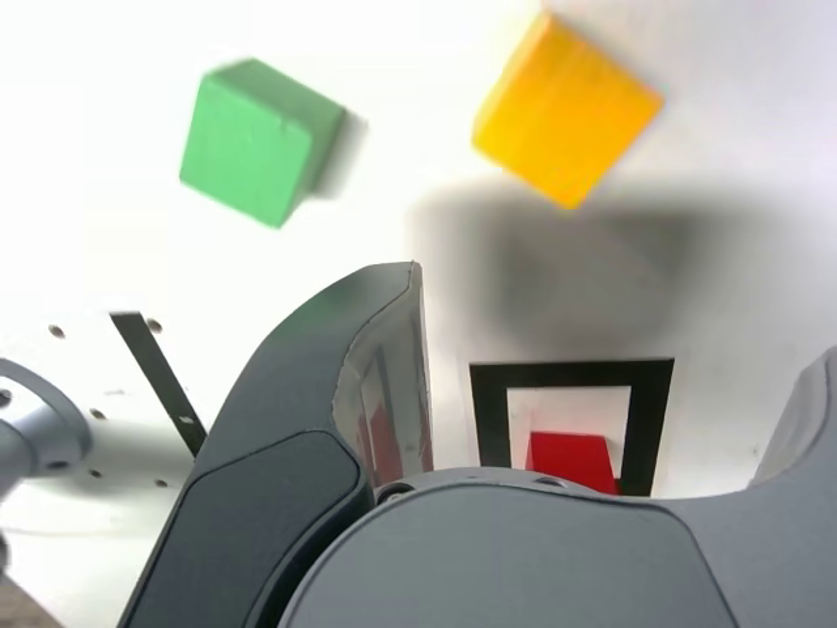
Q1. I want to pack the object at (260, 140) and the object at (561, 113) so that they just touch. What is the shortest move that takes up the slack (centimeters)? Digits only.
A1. 5

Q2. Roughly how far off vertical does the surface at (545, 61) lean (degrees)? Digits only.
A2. 87

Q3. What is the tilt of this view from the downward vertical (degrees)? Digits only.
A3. 36

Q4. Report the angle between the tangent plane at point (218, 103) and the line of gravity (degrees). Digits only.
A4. 88

